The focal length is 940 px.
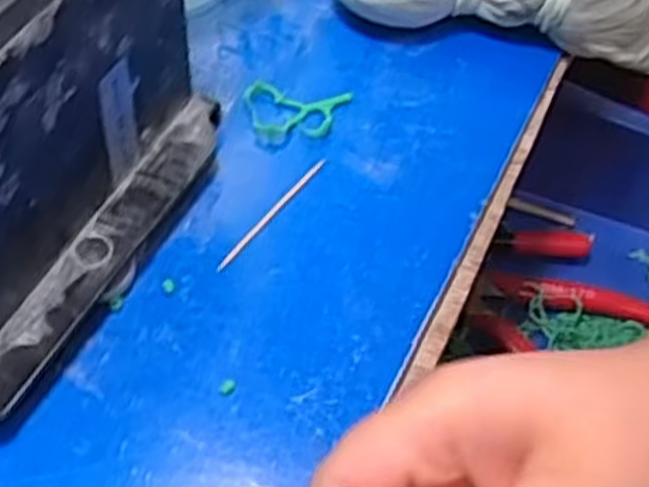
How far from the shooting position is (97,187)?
310 mm

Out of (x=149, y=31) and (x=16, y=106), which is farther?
(x=149, y=31)

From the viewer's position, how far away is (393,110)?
37.0 centimetres

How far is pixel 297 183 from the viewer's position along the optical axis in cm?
34.5

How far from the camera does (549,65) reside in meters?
0.39

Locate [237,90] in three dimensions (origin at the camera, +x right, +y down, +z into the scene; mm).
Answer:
(-35, -60, 371)

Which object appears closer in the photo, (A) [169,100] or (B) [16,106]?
(B) [16,106]

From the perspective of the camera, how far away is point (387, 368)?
0.31 meters

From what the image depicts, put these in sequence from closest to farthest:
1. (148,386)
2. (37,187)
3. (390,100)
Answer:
(37,187) → (148,386) → (390,100)

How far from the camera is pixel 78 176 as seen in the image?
294mm

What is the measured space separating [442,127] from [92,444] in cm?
17.6

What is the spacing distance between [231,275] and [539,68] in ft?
0.53

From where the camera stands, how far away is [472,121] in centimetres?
36.9

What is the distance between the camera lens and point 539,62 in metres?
0.39

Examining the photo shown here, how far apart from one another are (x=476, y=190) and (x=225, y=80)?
0.11 metres

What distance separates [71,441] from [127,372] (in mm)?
27

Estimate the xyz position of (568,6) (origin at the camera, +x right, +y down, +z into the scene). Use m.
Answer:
(0.095, -0.093, 0.366)

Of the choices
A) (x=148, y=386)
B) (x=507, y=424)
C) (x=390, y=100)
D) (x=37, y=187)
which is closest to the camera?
(x=507, y=424)

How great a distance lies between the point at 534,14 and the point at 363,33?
69 mm

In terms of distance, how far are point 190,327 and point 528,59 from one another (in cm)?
18.3

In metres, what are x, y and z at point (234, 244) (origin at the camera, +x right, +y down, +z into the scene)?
(-0.031, 0.000, 0.330)

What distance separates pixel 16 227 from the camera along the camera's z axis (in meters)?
0.27

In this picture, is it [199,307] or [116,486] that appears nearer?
[116,486]
